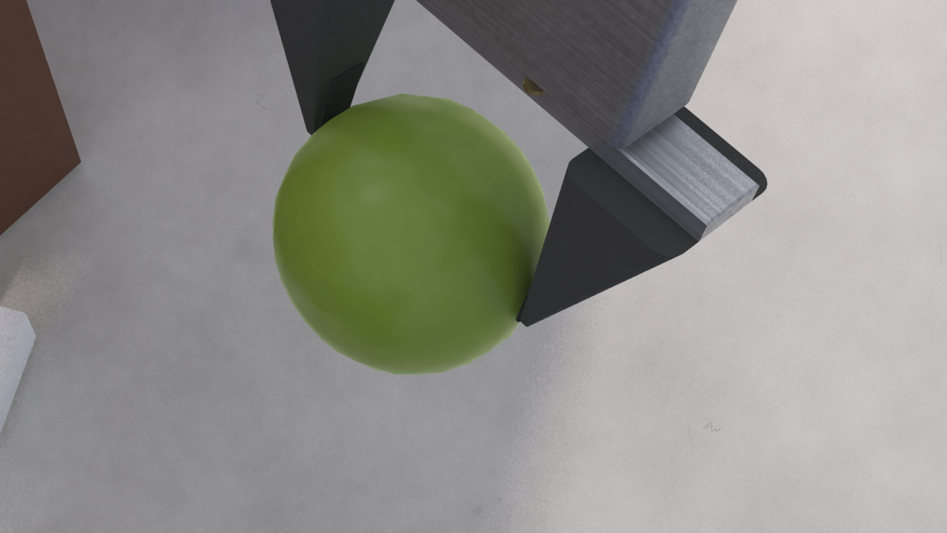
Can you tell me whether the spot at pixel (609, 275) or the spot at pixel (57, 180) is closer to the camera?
The spot at pixel (609, 275)

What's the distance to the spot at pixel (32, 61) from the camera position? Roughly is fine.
690 mm

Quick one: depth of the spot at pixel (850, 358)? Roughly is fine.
747 mm

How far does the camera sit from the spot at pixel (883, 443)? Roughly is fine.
737 mm

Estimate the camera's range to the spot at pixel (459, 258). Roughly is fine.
522 mm

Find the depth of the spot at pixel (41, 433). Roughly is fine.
734 mm

